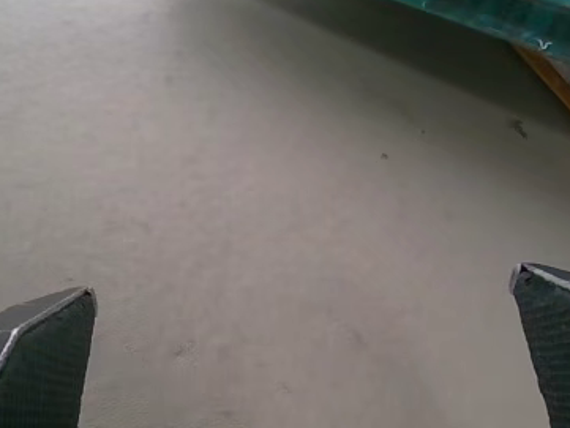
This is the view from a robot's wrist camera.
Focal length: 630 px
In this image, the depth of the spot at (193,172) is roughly 182 millimetres.
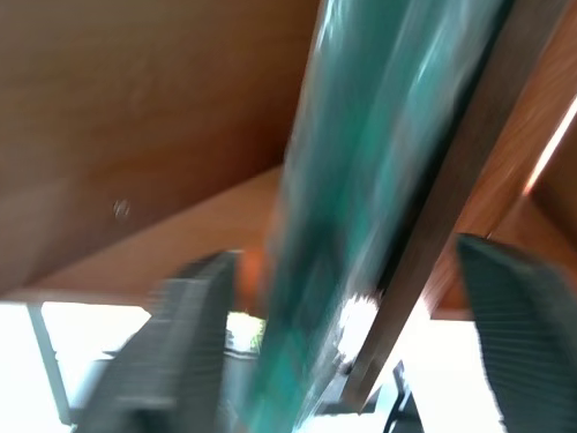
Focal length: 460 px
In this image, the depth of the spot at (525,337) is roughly 74 millimetres.
